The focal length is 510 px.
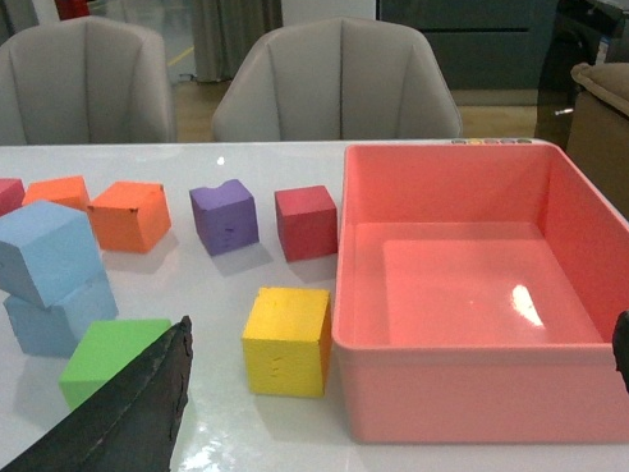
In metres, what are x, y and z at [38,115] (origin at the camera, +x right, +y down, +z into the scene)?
(-0.586, -0.257, 1.099)

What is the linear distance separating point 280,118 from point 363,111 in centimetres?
17.3

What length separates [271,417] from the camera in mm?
402

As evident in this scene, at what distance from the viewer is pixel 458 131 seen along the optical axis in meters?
0.94

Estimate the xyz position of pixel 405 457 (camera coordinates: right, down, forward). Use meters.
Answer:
(0.066, 0.158, 0.367)

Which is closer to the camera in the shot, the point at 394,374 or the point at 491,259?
the point at 394,374

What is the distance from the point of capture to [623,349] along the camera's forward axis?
94mm

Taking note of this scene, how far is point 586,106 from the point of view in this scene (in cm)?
158.8

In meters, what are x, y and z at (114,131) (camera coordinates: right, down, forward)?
(-0.421, -0.222, 1.085)

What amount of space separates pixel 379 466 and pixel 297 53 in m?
0.86

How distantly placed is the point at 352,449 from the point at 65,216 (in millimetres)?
300

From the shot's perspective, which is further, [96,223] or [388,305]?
[96,223]

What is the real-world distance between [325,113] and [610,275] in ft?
2.40

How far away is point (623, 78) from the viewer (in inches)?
55.36

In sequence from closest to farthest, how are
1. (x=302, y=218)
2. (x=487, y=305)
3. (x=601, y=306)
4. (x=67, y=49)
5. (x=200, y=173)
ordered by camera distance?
(x=601, y=306) → (x=487, y=305) → (x=302, y=218) → (x=200, y=173) → (x=67, y=49)

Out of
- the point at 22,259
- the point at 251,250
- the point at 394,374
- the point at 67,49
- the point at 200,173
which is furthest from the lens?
the point at 67,49

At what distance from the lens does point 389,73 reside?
1.00 meters

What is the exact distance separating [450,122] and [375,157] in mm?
414

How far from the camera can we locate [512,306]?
490mm

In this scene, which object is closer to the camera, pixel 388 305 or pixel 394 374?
pixel 394 374

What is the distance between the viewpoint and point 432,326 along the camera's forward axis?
474 mm

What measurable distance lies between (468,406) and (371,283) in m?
0.21

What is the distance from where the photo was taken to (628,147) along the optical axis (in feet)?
4.39
